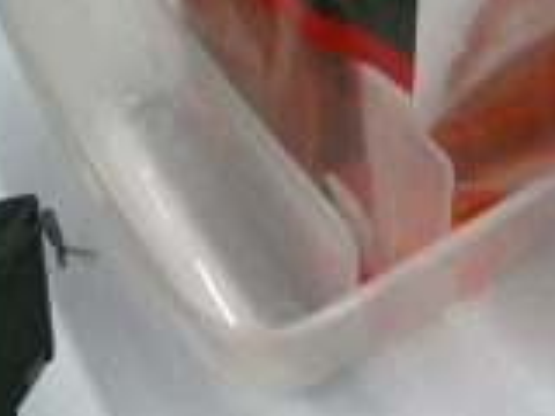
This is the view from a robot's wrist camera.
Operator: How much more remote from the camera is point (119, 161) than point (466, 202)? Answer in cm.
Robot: about 6.0 centimeters
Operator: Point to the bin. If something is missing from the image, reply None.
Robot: (258, 296)
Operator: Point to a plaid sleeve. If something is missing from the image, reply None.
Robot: None
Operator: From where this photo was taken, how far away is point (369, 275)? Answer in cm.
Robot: about 17.2 centimeters
